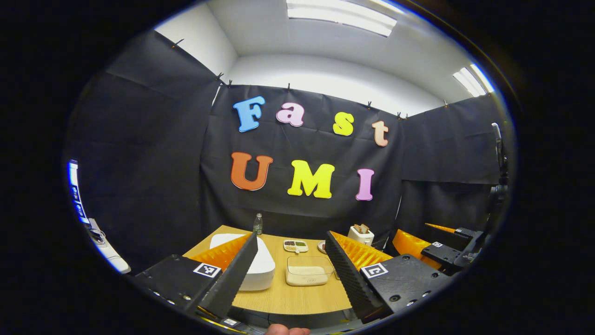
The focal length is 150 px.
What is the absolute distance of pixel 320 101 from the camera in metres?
1.142

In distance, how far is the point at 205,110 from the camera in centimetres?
93.3

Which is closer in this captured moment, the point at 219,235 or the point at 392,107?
the point at 219,235

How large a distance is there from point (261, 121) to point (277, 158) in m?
0.369

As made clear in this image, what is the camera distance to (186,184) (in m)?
0.825

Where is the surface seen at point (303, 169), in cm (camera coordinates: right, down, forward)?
(4.7, -0.3, 110.2)

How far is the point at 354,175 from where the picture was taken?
1086 mm

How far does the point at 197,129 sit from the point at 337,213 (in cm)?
129.7

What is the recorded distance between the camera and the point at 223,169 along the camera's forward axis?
103.1 cm

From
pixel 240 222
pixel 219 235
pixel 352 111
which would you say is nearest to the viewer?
pixel 219 235

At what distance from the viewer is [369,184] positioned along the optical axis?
106.1cm

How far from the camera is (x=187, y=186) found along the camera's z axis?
0.832 metres

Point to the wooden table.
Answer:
(297, 298)

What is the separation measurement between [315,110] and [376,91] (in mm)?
842

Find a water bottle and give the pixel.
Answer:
(257, 224)

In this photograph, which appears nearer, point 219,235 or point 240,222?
point 219,235

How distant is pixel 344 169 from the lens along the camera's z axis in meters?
1.096

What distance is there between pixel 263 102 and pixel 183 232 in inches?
52.13

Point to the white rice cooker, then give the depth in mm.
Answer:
[260,267], 346 mm

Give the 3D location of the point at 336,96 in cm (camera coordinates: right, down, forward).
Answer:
(36.8, -77.2, 118.5)
